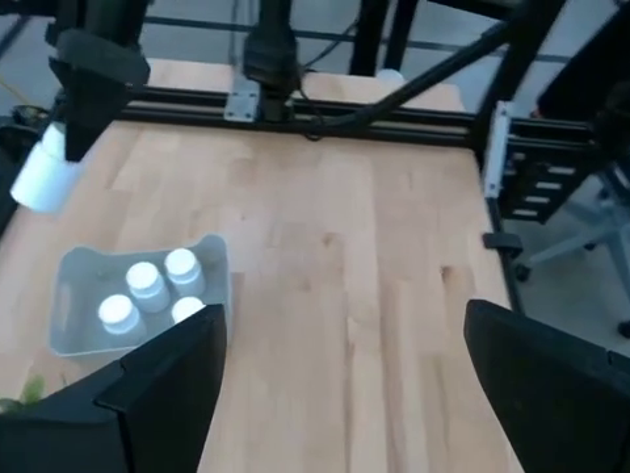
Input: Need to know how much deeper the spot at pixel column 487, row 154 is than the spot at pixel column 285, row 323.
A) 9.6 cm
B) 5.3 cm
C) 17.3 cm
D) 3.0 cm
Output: C)
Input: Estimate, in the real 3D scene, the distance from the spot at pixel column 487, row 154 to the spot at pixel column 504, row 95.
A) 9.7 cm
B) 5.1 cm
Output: A)
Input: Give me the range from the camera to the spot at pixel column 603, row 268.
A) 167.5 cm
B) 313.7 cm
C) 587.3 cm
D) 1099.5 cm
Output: A)
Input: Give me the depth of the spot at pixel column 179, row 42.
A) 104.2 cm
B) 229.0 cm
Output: B)
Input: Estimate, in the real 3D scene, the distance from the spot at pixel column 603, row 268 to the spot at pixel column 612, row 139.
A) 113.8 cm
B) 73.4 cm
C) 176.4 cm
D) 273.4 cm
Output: A)
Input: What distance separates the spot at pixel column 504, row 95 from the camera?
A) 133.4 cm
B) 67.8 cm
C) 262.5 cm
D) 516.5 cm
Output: B)
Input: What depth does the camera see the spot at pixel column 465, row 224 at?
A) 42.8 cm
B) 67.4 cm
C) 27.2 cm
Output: B)
